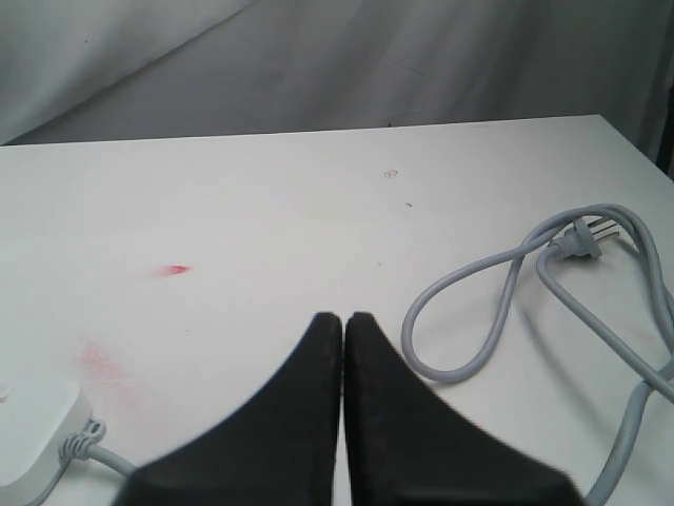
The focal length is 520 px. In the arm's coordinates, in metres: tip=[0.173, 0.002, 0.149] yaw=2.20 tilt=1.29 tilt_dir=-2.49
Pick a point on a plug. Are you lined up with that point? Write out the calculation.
Plug: pixel (582, 239)
Going straight down, the gripper lands: below the image
Gap right in the image ≈ 0.179 m
Gap up in the image ≈ 0.239 m
Image right, in the arm's axes = (cos(yaw), sin(yaw)) = (cos(2.20), sin(2.20)) = (-0.589, 0.808)
Image up, in the arm's axes = (-sin(yaw), cos(yaw)) = (-0.808, -0.589)
Move = gap right × image right + gap up × image up = 0.179 × (-0.589, 0.808) + 0.239 × (-0.808, -0.589) = (-0.299, 0.004) m
New position = tip + move = (0.173, 0.002) + (-0.299, 0.004) = (-0.126, 0.006) m
Length of the move = √((-0.299)² + 0.004²) = 0.299 m
Lined up (within 0.02 m)? 0.299 ≥ 0.02, so no
